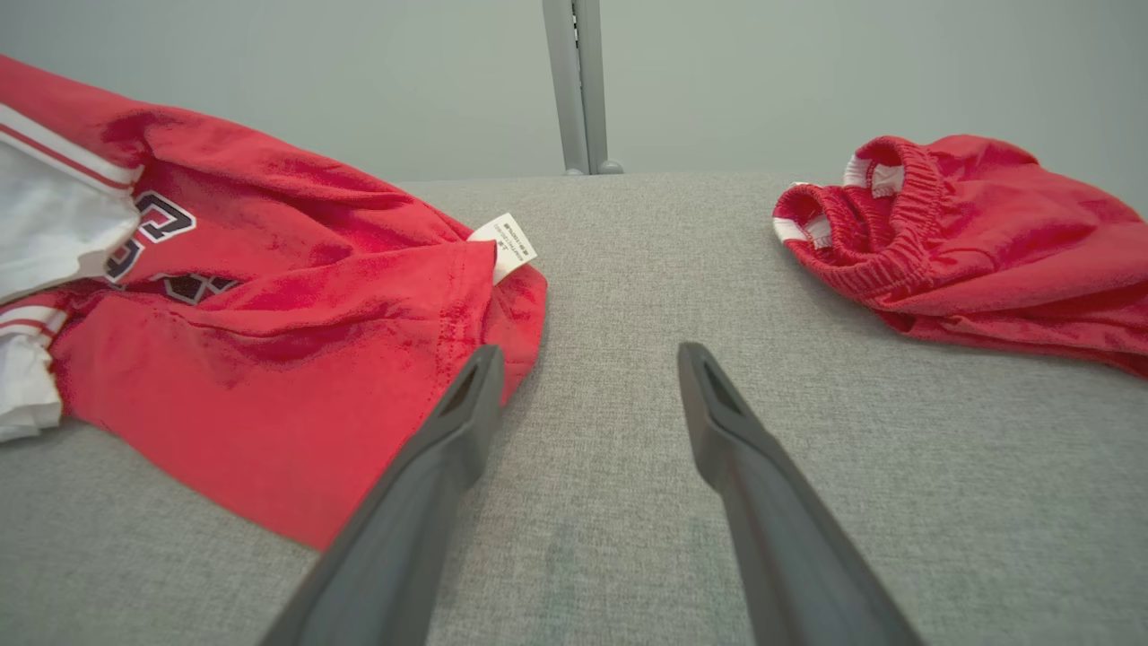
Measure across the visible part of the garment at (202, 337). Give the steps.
Real size ≈ 14.9 cm
Edges: (144, 455), (297, 150)
Size in pixels = √((297 − 144)² + (455 − 150)²) = 341 px
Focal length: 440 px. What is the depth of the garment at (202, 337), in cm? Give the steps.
Depth = focal length × real size ÷ size in pixels = 440 × 14.9 ÷ 341 = 19.2 cm
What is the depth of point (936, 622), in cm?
11.8
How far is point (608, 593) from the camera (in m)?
0.132
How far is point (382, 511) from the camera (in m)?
0.063
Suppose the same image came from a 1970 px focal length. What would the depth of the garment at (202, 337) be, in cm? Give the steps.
Depth = focal length × real size ÷ size in pixels = 1970 × 14.9 ÷ 341 = 86.1 cm
